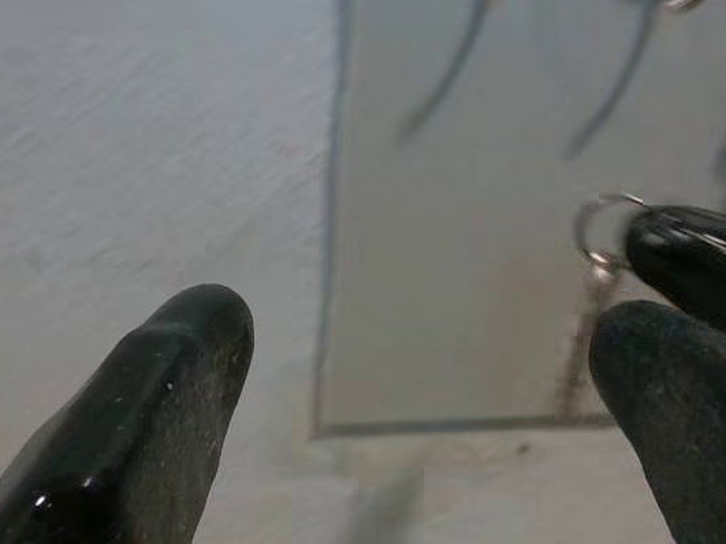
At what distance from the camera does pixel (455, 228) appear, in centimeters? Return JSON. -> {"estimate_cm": 20.0}
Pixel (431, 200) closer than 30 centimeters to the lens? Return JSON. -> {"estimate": true}
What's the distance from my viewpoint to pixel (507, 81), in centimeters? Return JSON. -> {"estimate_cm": 18.5}
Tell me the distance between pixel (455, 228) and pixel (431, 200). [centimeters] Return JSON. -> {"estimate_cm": 1.4}
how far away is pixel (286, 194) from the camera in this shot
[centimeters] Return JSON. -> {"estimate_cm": 19.0}
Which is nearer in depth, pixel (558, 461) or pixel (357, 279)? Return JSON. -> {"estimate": "pixel (357, 279)"}
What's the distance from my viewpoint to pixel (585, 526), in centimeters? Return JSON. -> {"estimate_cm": 26.1}
